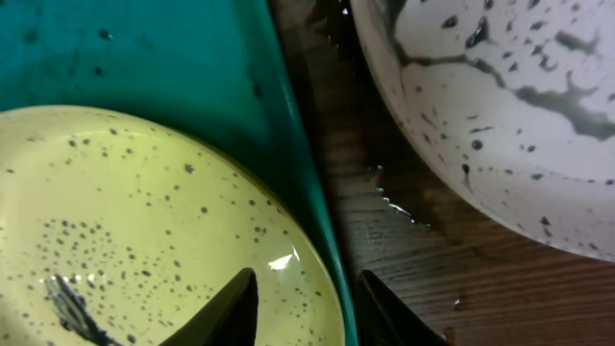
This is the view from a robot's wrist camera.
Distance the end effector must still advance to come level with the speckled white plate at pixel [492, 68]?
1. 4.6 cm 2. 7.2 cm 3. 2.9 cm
3
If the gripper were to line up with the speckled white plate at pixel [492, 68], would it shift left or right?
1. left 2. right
2
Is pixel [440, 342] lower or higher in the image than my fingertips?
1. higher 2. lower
2
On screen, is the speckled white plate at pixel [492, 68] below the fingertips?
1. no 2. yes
1
